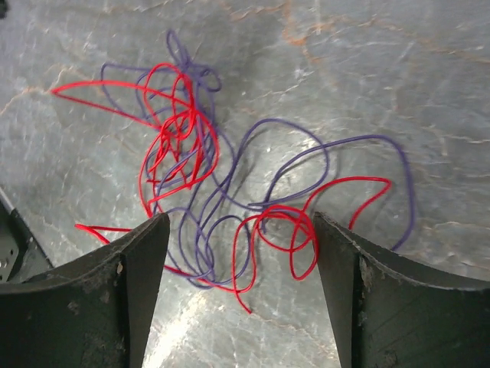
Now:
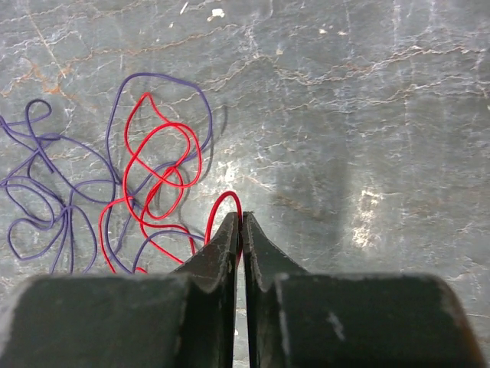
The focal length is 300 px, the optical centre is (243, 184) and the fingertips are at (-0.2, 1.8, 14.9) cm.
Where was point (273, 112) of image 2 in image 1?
out of view
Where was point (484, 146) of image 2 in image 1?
out of view
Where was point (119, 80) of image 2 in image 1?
[389, 71]
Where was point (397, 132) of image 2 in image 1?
out of view
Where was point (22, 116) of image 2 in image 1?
[241, 51]
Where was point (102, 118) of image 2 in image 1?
[339, 103]
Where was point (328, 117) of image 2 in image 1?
out of view
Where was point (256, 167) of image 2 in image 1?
out of view
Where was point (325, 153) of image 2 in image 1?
out of view
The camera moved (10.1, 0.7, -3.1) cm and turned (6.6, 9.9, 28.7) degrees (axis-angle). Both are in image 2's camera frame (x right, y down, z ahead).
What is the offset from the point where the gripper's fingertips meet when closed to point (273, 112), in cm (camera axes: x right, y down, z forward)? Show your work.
Same point in image 1: out of view, so can't triangulate
Estimated depth: about 17.7 cm
Right of the camera = (x - centre x) * depth / focal length = (273 - 243) * 17.7 / 300 = 1.8 cm
Down from the camera = (y - centre y) * depth / focal length = (112 - 184) * 17.7 / 300 = -4.2 cm
From the fingertips = (right, down, depth) - fingertips = (1.8, -4.2, 17.7) - (-0.2, 1.8, 14.9) = (2.0, -6.0, 2.8) cm
Between the fingers? no
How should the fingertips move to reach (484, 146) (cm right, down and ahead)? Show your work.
Same point in image 1: out of view, so can't triangulate
Estimated depth: about 14.9 cm
Right of the camera = (x - centre x) * depth / focal length = (484 - 243) * 14.9 / 300 = 12.0 cm
Down from the camera = (y - centre y) * depth / focal length = (146 - 184) * 14.9 / 300 = -1.9 cm
From the fingertips = (right, down, depth) - fingertips = (12.0, -1.9, 14.9) - (-0.2, 1.8, 14.9) = (12.2, -3.7, 0.0) cm
Between the fingers? no
